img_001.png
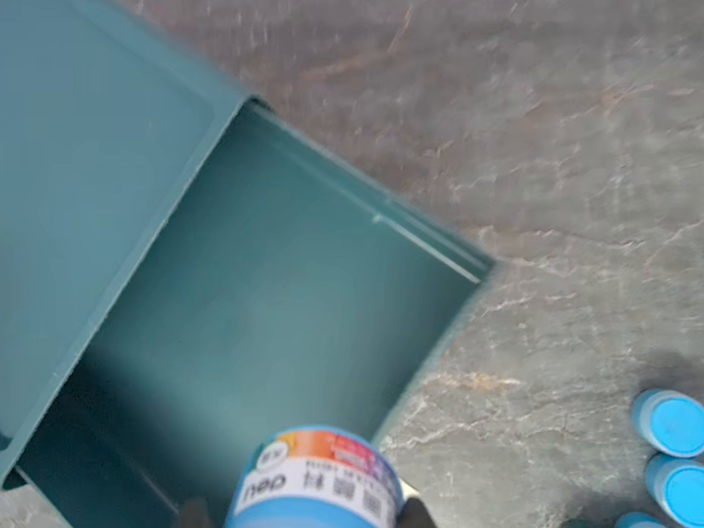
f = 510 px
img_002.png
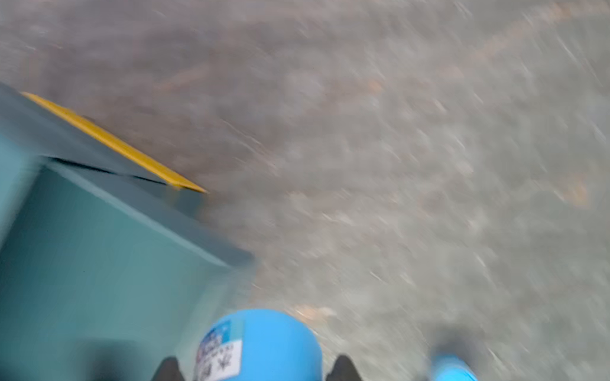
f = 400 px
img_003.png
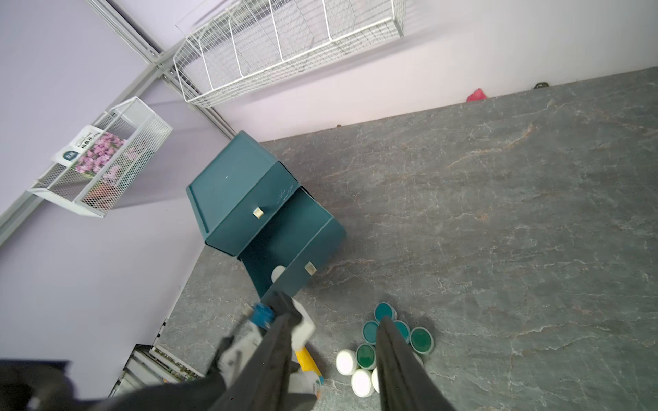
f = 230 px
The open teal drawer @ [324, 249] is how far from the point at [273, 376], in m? About 0.340 meters.
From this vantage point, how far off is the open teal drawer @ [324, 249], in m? About 0.414 meters.
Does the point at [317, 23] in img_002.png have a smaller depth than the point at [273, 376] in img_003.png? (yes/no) No.
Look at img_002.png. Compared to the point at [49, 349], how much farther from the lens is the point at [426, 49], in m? About 0.135 meters.
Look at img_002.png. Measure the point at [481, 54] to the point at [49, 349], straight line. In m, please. About 0.411 meters.
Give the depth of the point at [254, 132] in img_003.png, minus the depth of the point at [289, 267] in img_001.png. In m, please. 0.663 meters.
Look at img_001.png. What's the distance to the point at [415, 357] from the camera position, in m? About 0.241 meters.
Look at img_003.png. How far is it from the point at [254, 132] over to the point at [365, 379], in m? About 0.834 meters.
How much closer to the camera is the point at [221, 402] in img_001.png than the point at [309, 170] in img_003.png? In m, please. 0.463 meters.
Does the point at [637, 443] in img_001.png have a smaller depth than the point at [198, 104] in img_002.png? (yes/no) Yes.
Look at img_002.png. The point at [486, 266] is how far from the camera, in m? About 0.364 meters.
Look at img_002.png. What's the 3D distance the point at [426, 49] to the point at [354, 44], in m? About 0.066 meters.
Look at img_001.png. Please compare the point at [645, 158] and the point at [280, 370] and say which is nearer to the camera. The point at [280, 370].
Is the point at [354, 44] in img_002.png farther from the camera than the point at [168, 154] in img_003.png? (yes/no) No.
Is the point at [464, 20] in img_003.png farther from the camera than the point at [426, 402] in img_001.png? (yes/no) Yes.
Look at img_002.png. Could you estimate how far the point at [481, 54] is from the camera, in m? About 0.379 meters.
